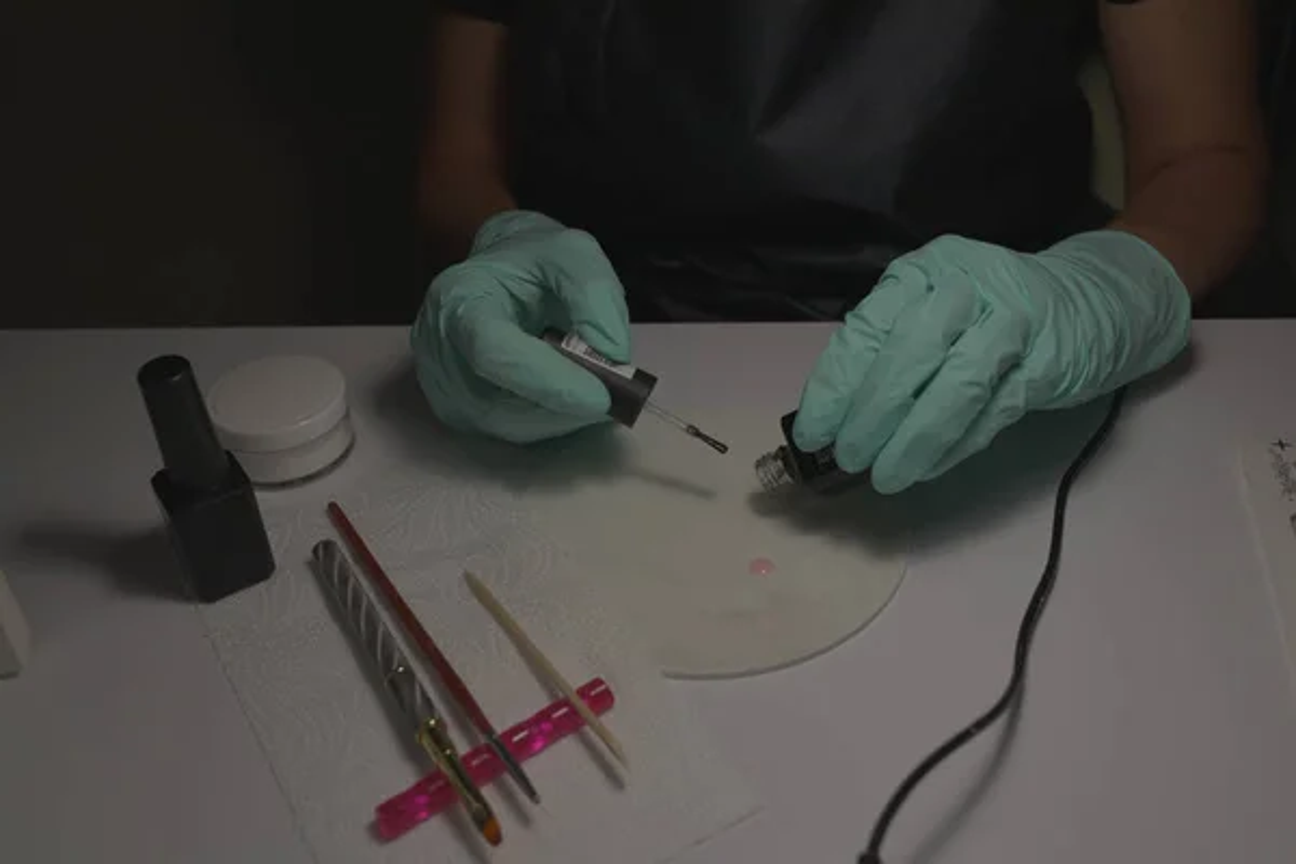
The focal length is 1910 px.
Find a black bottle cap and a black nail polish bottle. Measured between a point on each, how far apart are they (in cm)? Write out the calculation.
Black bottle cap: at (182, 424), depth ≈ 67.1 cm
Black nail polish bottle: at (201, 487), depth ≈ 69.1 cm
Difference in the image plane ≈ 2.3 cm
Depth difference = 69.1 - 67.1 = 2.0 cm
Total distance = sqrt(difference in the image plane^2 + depth difference^2) = sqrt(2.3^2 + 2.0^2) = 3.0 cm
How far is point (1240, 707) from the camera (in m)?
0.667
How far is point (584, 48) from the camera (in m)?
0.885
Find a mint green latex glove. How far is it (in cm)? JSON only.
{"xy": [983, 348], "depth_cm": 70.8}
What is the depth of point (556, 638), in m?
0.696
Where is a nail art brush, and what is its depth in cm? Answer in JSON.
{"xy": [428, 649], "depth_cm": 68.4}
